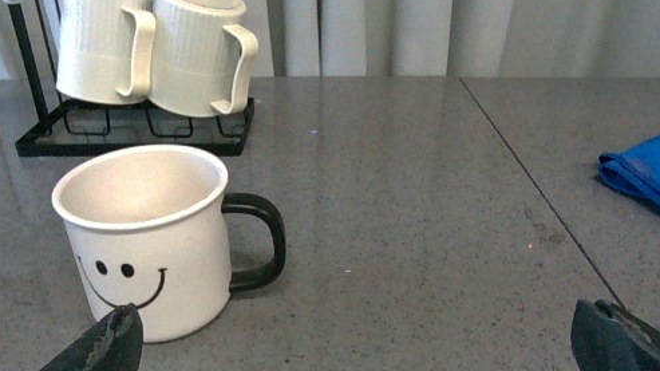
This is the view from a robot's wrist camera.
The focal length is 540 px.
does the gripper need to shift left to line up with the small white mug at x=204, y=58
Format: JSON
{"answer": true}
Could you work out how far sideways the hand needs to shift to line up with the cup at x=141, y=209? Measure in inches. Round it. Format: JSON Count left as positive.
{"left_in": 4}
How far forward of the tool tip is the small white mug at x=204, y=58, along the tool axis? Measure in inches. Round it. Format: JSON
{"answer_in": 15}
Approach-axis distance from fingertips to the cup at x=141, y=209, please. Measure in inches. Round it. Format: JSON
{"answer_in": 9}
